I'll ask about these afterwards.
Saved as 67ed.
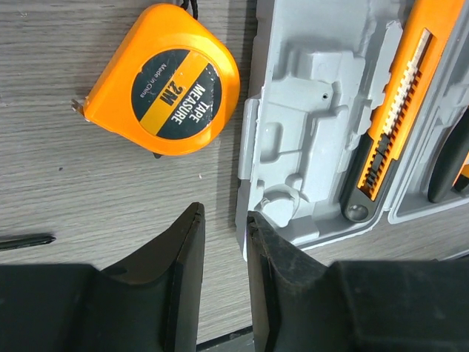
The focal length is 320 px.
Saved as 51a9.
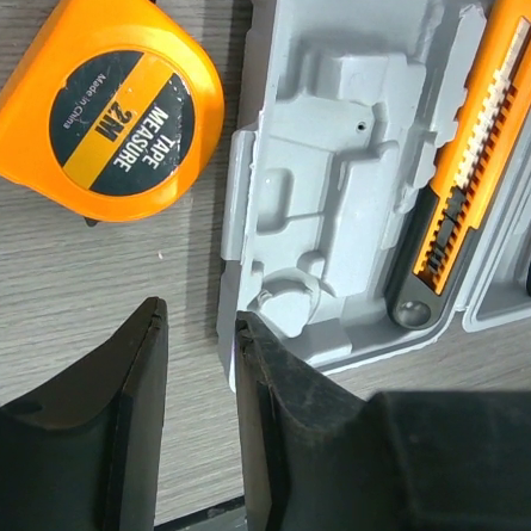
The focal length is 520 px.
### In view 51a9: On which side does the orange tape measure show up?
left

